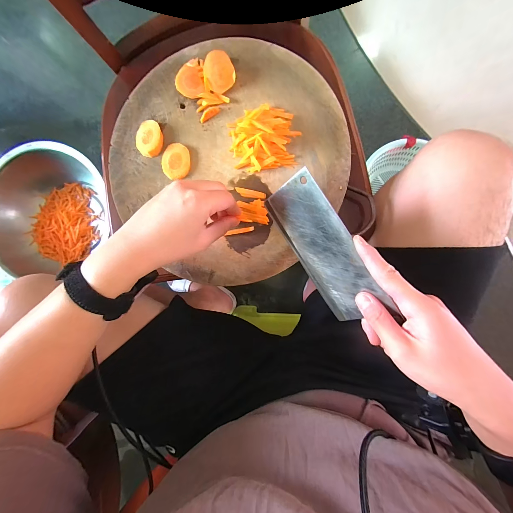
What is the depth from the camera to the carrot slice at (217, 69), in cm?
32.0
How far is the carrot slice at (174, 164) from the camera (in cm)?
34.2
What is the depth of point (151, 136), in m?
0.34
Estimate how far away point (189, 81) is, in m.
0.33
